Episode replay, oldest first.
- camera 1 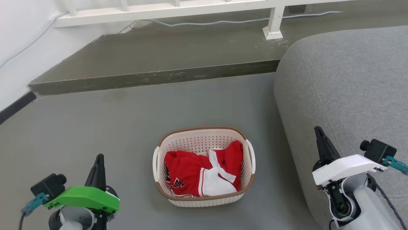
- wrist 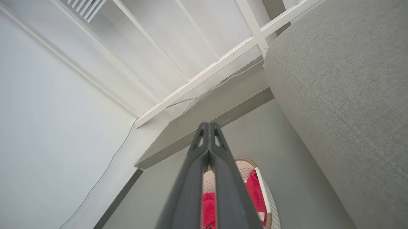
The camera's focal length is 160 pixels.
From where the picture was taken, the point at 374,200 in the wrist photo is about 151 millimetres away.
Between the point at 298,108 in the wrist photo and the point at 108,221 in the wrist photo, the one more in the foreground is the point at 298,108 in the wrist photo.
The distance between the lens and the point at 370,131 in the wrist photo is 158 millimetres.
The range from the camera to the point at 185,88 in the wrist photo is 840 millimetres.
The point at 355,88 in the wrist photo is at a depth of 187 millimetres.
